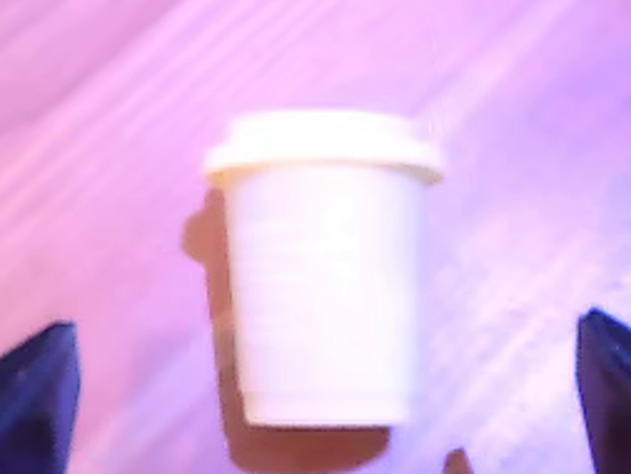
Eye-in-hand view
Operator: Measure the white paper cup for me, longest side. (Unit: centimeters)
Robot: Around 4.3 centimetres, longest side.
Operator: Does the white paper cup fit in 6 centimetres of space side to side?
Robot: Yes.
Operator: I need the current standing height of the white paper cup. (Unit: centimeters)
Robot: It stands 3.4 centimetres high.
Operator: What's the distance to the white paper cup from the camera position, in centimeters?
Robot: 15.8 centimetres or so.
